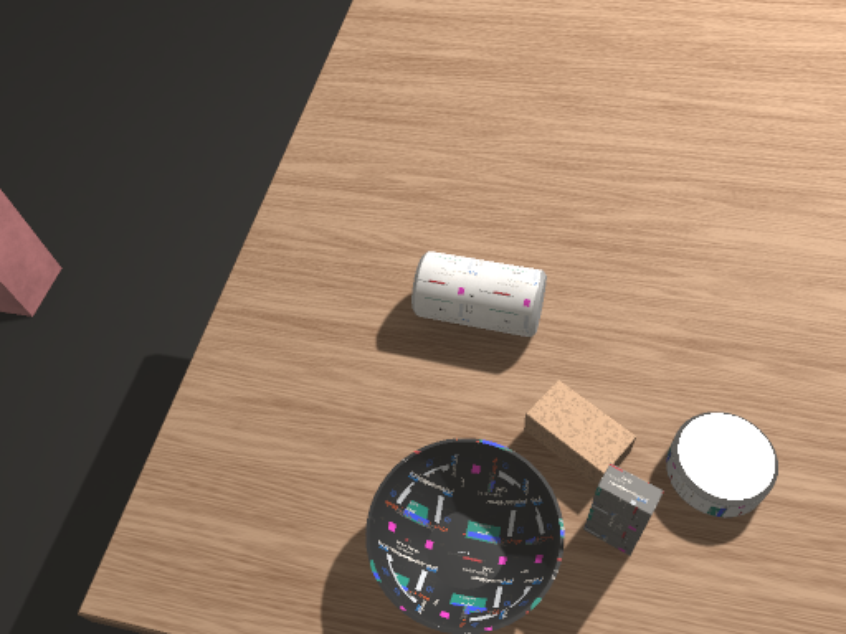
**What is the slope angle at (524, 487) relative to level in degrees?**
54 degrees.

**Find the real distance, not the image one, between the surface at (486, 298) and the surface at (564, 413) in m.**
0.129 m.

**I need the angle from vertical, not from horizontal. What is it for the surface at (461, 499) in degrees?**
48 degrees.

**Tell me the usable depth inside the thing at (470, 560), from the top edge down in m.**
0.052 m.

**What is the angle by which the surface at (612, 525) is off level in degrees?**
90 degrees.

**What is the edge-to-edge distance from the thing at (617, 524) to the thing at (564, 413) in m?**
0.018 m.

